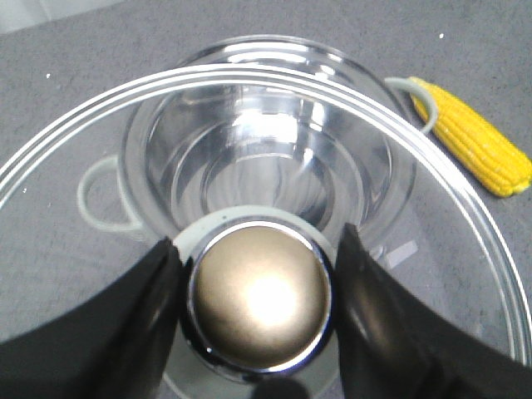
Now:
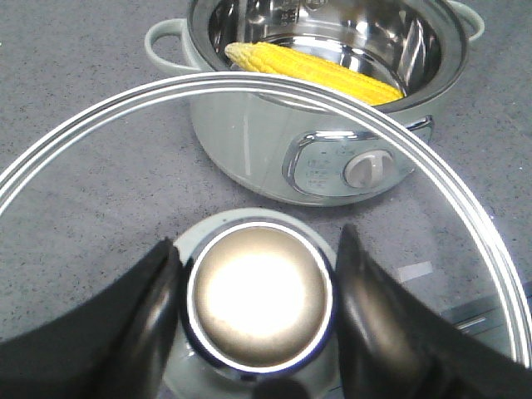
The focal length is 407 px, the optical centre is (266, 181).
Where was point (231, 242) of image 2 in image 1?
moved
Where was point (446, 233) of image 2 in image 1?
hidden
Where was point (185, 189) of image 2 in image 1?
hidden
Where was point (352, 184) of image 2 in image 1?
hidden
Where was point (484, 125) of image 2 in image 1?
hidden
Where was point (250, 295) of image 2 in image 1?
moved
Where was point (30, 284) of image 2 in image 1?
out of view
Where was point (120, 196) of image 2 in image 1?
hidden
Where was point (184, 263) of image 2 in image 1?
on the gripper
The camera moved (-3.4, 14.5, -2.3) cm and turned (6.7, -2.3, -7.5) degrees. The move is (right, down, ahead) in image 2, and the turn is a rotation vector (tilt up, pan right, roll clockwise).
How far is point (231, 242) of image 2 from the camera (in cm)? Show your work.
Match in image 1: it moved, so can't triangulate
Estimated depth ~ 11.3 cm
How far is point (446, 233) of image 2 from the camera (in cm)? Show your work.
Match in image 1: hidden, so can't triangulate
Estimated depth ~ 38.5 cm
